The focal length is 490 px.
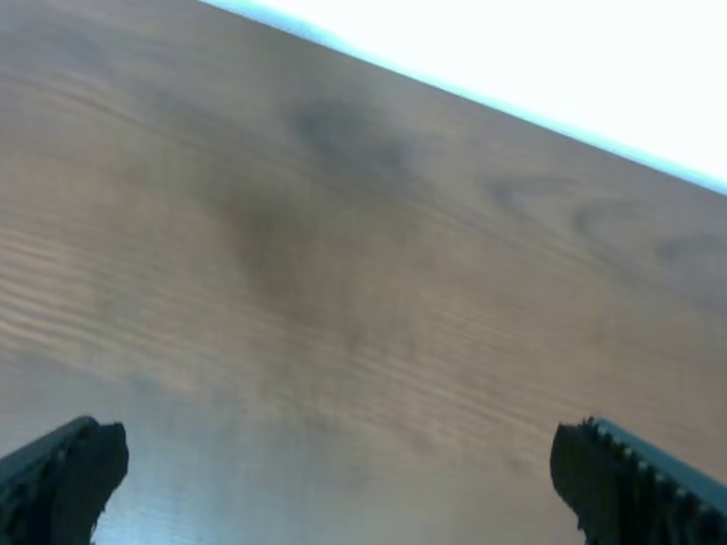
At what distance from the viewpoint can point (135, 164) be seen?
392 millimetres

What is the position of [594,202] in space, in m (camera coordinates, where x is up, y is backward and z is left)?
(0.073, -0.516, -0.237)

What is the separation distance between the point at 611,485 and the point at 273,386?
0.32 m

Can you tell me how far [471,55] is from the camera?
18.42 inches

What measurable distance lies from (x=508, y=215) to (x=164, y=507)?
38.2 cm

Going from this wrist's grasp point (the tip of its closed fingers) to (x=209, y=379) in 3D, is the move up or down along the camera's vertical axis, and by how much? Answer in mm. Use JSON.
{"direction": "down", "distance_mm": 46}

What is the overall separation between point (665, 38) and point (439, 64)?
189 mm

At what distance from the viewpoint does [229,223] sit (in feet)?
1.32

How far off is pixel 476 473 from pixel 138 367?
0.28 meters

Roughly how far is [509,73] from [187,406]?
16.36 inches

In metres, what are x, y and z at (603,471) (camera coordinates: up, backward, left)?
(-0.035, -0.089, -0.043)

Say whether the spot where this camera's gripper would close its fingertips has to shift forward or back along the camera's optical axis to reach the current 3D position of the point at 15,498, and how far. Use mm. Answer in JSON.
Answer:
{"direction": "back", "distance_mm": 27}

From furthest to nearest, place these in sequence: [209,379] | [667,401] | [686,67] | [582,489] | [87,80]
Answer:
1. [667,401]
2. [686,67]
3. [87,80]
4. [209,379]
5. [582,489]

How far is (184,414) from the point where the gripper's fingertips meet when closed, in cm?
29.6

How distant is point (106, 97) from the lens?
400mm

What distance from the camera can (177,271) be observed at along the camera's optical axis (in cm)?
37.9

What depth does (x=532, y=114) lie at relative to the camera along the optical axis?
523mm

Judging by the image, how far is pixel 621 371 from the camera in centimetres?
46.9

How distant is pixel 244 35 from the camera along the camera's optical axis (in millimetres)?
453

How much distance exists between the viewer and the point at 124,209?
380 mm

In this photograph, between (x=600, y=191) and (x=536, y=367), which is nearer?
(x=536, y=367)

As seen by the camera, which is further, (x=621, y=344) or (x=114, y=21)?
(x=621, y=344)

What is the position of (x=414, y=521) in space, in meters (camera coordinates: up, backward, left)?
(-0.192, -0.379, -0.039)

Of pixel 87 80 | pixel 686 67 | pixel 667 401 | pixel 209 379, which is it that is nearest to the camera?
pixel 209 379

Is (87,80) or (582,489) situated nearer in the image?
(582,489)

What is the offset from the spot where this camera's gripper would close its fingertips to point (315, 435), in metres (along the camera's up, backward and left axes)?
(-0.091, -0.281, 0.032)

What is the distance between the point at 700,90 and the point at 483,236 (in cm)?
23.3
